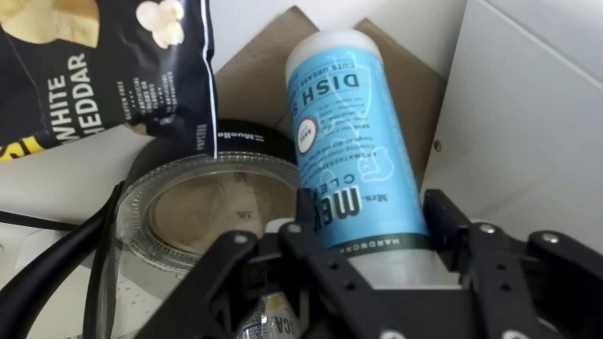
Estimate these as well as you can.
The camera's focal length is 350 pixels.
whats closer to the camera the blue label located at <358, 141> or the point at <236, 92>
blue label located at <358, 141>

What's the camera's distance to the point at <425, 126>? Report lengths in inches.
11

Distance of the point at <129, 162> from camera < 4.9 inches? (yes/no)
No

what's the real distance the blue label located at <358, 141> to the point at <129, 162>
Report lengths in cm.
19

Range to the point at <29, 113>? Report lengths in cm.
15

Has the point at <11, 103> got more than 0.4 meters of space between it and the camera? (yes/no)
No

